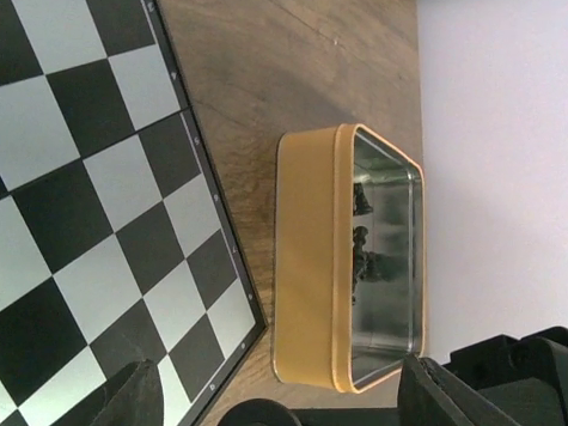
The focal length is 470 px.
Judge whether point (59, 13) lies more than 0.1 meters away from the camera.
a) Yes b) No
a
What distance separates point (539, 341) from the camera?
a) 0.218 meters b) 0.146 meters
b
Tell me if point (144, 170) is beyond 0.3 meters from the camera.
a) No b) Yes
a
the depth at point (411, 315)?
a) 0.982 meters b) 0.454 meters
b
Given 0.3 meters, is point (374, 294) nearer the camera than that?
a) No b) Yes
a
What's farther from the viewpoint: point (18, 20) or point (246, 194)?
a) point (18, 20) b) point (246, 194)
b
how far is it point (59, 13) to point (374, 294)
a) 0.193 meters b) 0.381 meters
b
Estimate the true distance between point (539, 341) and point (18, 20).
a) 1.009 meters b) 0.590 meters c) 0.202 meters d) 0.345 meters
c
